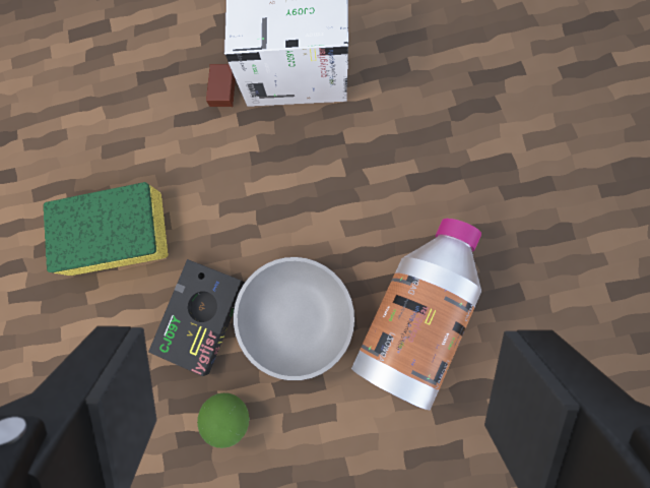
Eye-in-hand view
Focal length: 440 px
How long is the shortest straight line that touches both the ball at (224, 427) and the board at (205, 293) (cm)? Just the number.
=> 1.7
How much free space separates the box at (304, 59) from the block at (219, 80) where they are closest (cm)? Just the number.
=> 1.2
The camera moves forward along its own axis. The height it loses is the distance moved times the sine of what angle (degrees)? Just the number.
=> 80
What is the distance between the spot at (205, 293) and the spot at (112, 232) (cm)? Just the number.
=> 9.3
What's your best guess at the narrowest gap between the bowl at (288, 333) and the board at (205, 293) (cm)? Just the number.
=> 0.7
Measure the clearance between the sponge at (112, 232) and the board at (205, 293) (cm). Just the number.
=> 2.4
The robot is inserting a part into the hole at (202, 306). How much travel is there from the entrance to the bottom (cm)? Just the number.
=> 1.0
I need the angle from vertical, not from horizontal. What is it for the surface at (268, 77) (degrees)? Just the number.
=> 0
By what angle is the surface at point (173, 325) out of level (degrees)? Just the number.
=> 0
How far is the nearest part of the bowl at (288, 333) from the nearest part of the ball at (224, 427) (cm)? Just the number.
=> 2.9
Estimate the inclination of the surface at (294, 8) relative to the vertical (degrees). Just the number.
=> 90
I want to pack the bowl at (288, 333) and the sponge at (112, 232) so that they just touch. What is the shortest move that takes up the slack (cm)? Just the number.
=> 7.9
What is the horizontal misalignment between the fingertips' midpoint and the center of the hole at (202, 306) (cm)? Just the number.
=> 11.0
